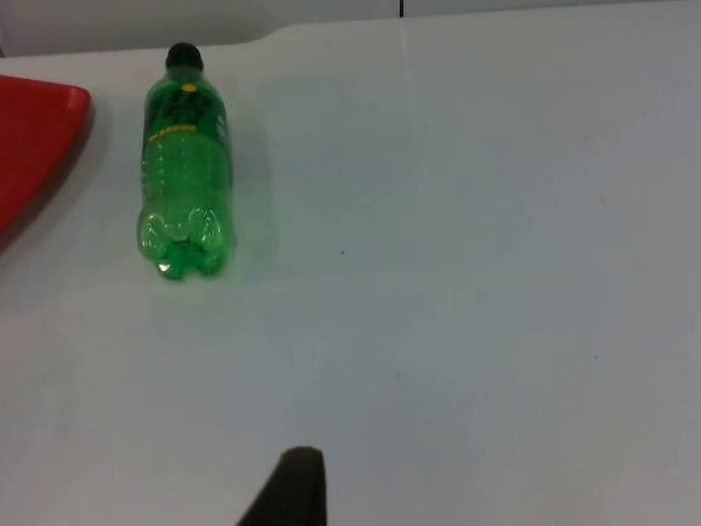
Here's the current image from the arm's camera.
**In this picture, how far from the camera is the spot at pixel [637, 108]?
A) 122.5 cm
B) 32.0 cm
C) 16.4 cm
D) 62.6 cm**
D

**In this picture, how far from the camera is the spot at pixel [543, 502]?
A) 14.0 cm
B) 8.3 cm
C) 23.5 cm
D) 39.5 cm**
D

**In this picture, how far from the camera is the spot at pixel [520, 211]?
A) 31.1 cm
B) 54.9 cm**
B

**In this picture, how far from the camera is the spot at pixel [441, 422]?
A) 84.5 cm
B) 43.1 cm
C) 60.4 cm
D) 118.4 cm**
B

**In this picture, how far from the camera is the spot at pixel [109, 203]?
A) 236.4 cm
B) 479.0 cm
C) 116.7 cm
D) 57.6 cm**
D

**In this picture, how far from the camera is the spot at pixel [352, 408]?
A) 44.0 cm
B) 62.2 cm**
A

